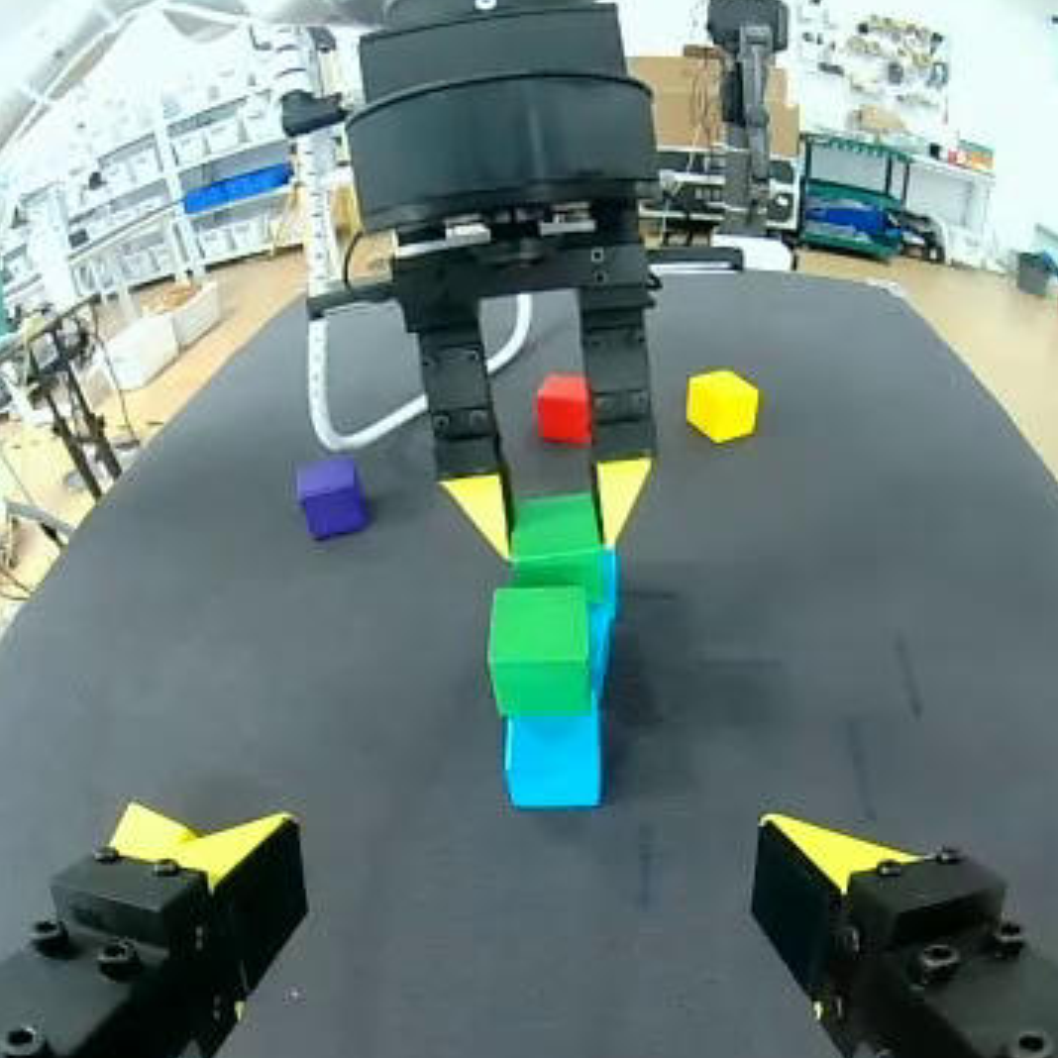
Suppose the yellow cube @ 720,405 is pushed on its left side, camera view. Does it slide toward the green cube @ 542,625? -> No
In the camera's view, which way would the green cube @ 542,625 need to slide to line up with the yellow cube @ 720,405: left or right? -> Right
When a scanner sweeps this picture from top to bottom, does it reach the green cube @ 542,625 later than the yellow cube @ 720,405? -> Yes
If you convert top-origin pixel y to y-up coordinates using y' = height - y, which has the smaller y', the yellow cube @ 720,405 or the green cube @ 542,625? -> The green cube
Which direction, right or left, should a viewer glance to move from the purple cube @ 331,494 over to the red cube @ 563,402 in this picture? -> Right
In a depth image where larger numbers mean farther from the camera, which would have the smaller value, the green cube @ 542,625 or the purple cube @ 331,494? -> The green cube
